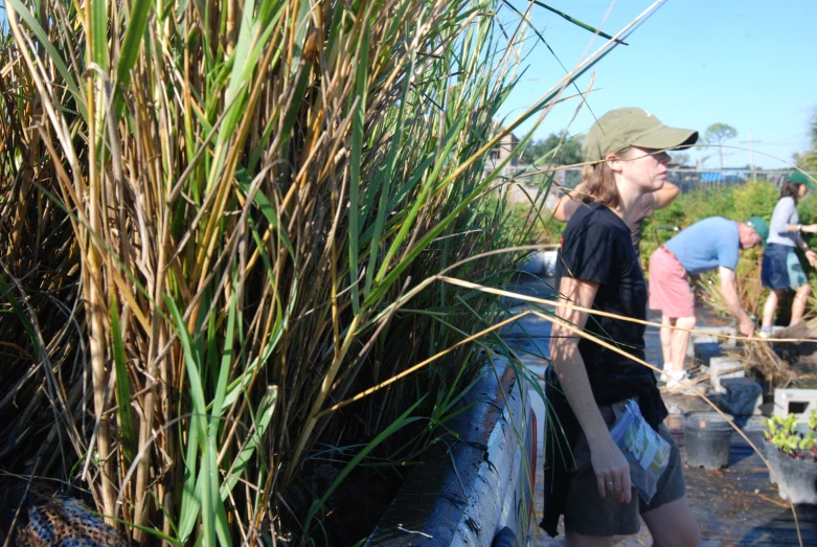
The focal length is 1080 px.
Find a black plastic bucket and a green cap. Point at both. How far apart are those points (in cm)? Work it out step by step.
Black plastic bucket: at (707, 439), depth ≈ 433.3 cm
Green cap: at (632, 134), depth ≈ 287.7 cm
Difference across the image ≈ 119.6 cm
Depth difference = 433.3 - 287.7 = 145.6 cm
Straight-line distance = √(difference across the image² + depth difference²) = √(119.6² + 145.6²) = 188.4 cm
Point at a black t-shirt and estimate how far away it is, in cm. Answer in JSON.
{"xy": [615, 295], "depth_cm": 273.1}
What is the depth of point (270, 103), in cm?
177.2
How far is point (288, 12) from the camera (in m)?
1.752
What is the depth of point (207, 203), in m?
1.755
